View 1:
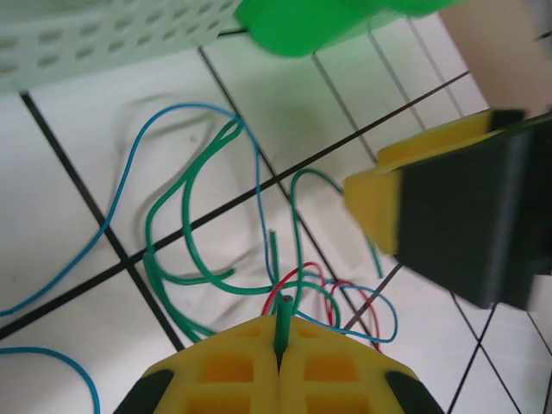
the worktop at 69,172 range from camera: 14.7 cm
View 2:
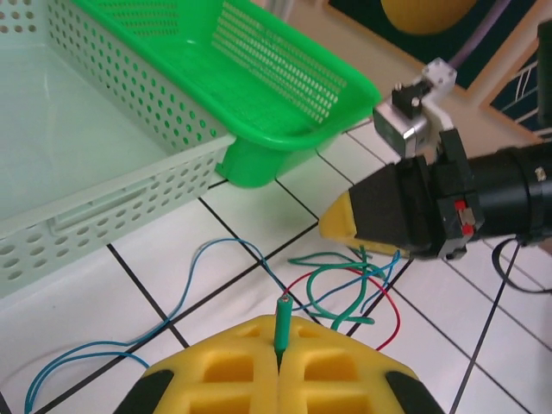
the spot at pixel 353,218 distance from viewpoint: 23.1 cm
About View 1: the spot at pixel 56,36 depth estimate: 12.2 cm
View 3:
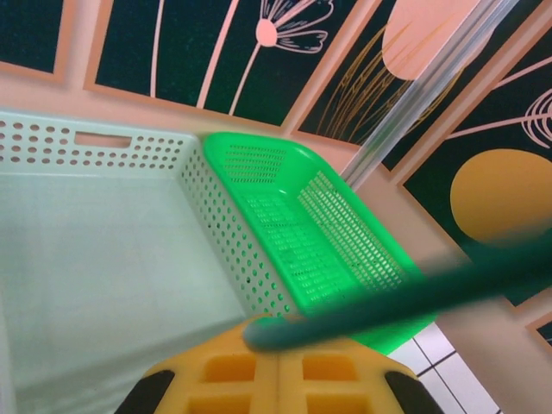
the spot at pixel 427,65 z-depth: 67.4 cm
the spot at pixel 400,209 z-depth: 75.1 cm
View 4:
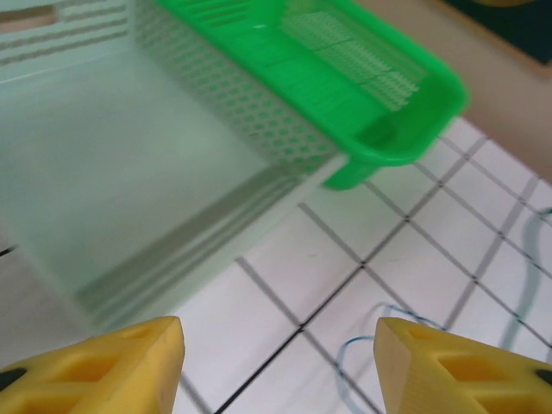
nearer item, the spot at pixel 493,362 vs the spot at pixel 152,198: The spot at pixel 493,362
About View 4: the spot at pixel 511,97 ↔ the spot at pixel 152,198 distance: 60.2 cm
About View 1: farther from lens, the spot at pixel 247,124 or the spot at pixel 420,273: The spot at pixel 247,124
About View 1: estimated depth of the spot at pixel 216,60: 21.1 cm
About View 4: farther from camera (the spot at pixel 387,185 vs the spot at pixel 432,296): The spot at pixel 387,185
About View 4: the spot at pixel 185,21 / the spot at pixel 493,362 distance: 39.4 cm
